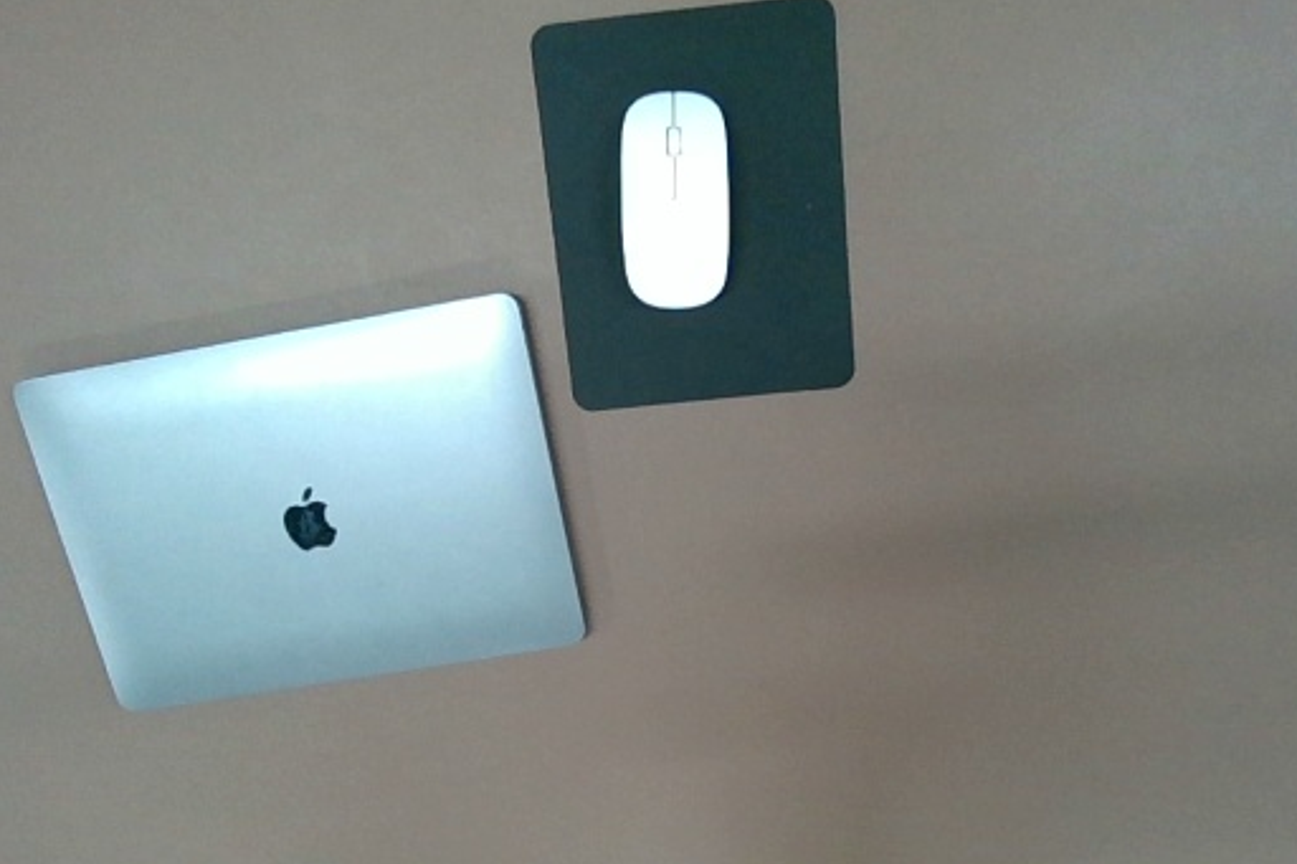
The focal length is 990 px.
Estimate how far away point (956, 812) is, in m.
0.640
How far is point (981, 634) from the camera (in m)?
0.609
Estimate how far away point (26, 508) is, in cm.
59.1
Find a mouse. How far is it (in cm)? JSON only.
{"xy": [677, 198], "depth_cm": 52.4}
